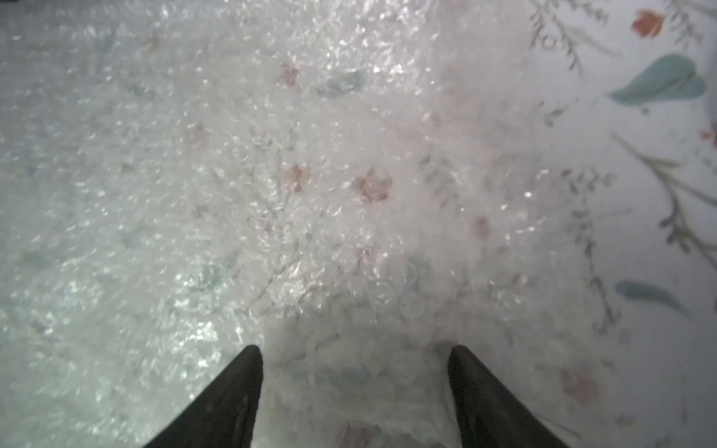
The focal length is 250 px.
| true distance point <109, 30> to point <335, 343> | 214 millimeters |
| range point <392, 20> to point <612, 56> | 96 millimeters |
| estimated depth of point <345, 347> | 107 millimeters |
| point <217, 143> camera range | 129 millimeters |
| lens-to-point <335, 343> distance | 107 millimeters |
| distance from camera to point <612, 56> | 105 millimeters |
